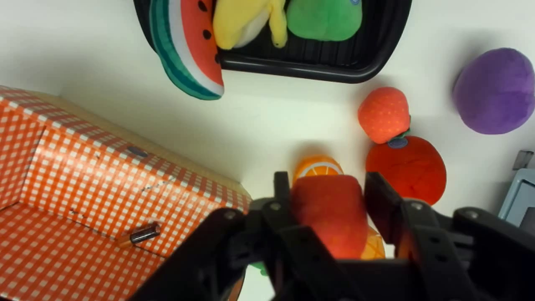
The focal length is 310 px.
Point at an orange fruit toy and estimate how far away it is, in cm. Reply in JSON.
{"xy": [383, 109], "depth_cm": 30.9}
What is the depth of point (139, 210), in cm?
36.8
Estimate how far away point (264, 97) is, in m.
0.34
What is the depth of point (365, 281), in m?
0.09
